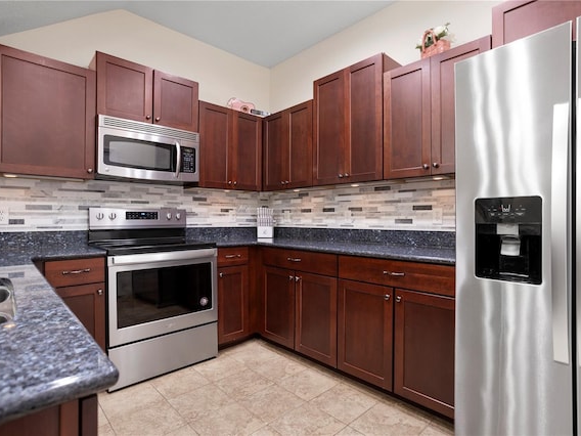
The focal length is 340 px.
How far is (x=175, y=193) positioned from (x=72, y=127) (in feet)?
3.20

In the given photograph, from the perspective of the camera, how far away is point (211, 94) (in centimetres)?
344

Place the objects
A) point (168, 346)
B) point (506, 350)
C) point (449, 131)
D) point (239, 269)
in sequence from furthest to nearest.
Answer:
1. point (239, 269)
2. point (168, 346)
3. point (449, 131)
4. point (506, 350)

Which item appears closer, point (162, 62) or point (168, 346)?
point (168, 346)

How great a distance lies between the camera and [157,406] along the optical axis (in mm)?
2056

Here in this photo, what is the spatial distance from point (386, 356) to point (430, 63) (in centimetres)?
187

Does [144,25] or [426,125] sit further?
[144,25]

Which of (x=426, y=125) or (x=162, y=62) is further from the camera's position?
(x=162, y=62)

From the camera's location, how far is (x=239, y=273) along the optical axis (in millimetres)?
2941

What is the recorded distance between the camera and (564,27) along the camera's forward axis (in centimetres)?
122

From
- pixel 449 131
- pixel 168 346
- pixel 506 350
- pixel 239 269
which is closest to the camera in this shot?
pixel 506 350

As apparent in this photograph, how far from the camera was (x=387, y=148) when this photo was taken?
2.33 m

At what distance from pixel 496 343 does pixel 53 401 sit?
5.05 feet

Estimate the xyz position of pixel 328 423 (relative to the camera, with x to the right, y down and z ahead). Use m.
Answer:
(0.22, 1.15, 1.87)

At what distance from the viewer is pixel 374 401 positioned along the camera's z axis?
208 centimetres

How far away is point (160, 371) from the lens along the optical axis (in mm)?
2438

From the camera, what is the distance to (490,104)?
55.8 inches

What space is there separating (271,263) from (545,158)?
2.09 metres

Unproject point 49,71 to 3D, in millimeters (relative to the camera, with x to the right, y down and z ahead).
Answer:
(-1607, -981, 2299)

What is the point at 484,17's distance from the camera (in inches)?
87.0

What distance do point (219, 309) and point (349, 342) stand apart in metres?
1.14

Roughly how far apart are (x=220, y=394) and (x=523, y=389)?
1695mm

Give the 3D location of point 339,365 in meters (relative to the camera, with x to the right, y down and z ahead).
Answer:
(0.34, 1.03, 2.34)
